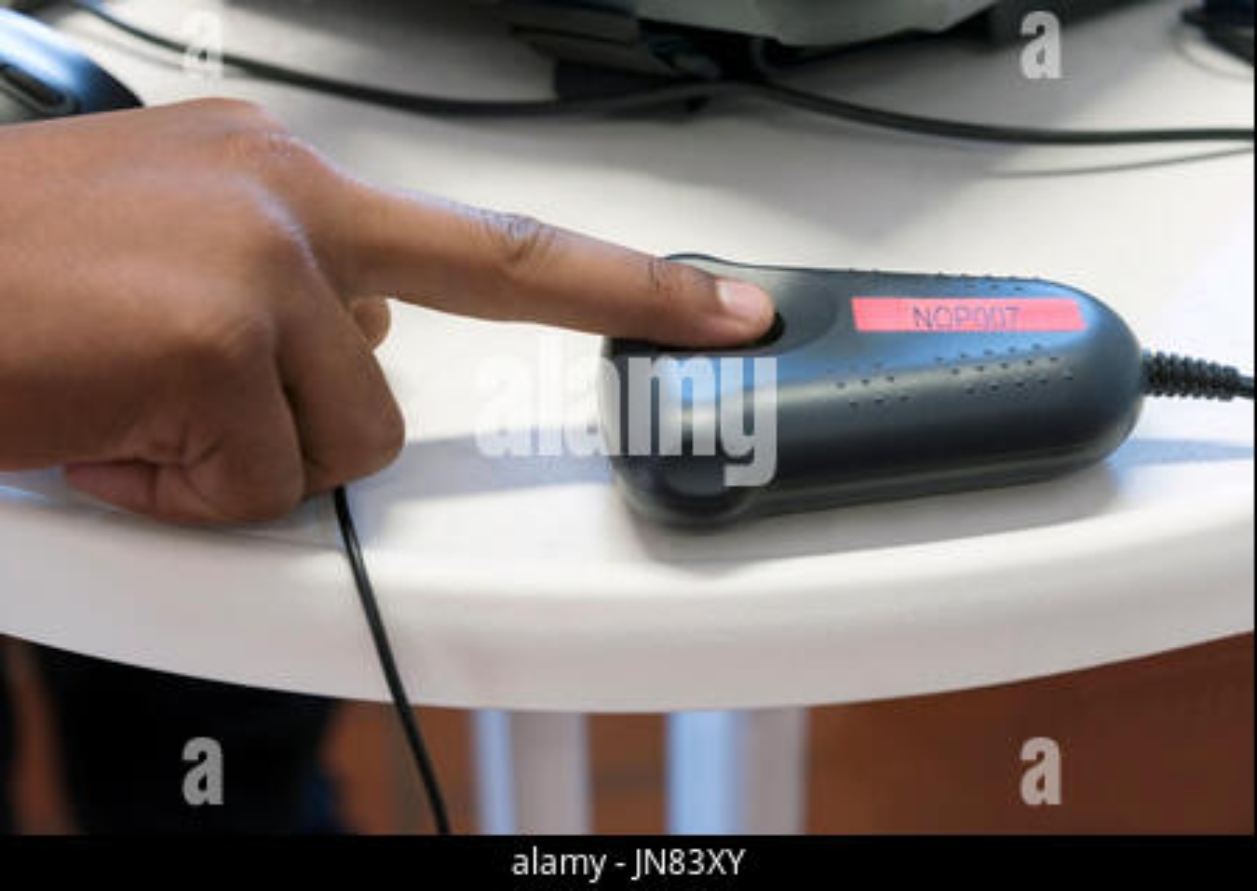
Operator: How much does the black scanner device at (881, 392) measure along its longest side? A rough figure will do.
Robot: Around 10cm long.
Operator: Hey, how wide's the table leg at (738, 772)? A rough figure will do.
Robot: Maybe 4cm.
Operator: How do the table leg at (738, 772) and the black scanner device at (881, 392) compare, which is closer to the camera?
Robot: The black scanner device is closer.
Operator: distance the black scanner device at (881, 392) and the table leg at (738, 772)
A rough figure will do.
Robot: I'd say 31cm.
